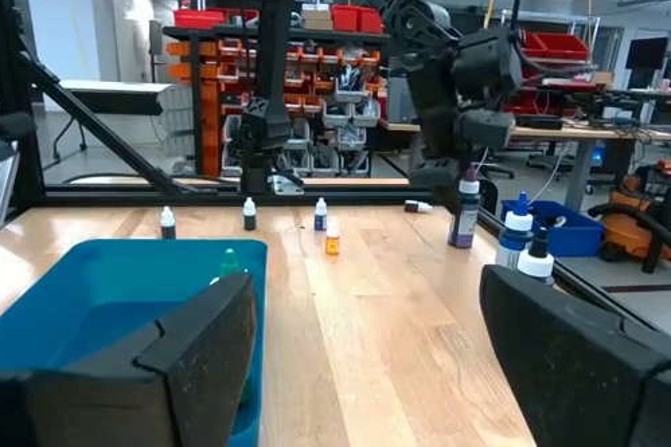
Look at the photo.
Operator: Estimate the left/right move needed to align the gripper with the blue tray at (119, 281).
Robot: left: 22.3 cm
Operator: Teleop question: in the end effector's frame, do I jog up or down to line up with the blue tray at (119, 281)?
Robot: down
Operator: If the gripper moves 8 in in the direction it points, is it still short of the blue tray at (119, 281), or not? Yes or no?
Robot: yes
